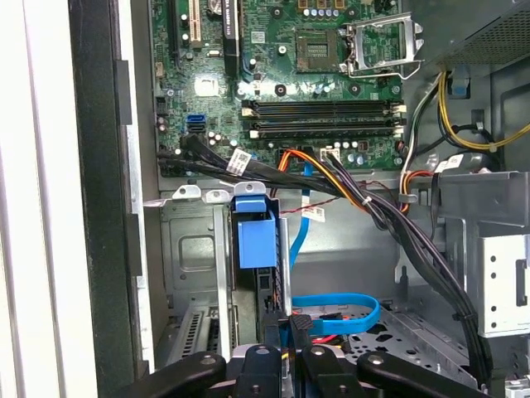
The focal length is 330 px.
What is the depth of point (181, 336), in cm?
27.0
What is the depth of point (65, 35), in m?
0.155
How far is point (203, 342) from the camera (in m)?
0.257
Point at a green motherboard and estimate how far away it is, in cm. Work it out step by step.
Location: (291, 50)
Edges: (155, 85), (401, 85)
Size in pixels = 401 − 155 = 246 px
True size ≈ 24.5 cm
Depth = focal length × true size ÷ size in pixels = 330 × 24.5 ÷ 246 = 32.9 cm
